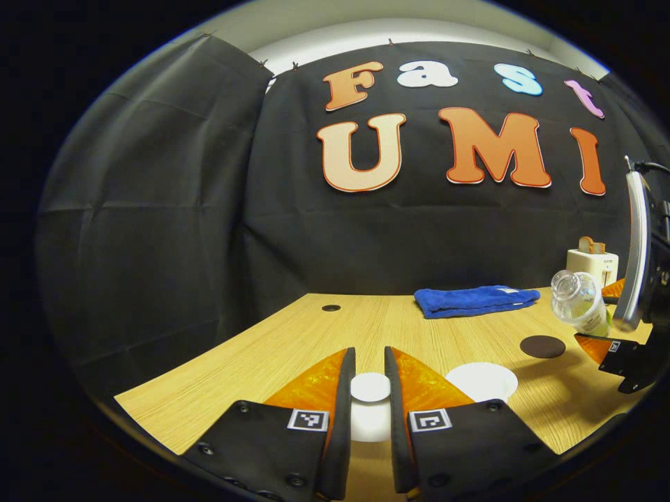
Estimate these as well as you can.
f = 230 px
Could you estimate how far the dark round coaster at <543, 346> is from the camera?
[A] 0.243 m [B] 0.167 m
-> [A]
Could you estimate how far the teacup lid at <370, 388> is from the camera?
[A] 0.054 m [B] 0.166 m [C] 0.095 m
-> [C]
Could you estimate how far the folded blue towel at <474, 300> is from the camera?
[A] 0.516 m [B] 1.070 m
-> [A]
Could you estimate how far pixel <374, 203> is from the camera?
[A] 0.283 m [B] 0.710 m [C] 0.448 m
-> [B]
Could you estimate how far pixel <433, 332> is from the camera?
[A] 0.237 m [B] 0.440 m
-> [B]
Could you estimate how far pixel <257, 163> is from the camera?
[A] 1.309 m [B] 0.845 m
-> [B]
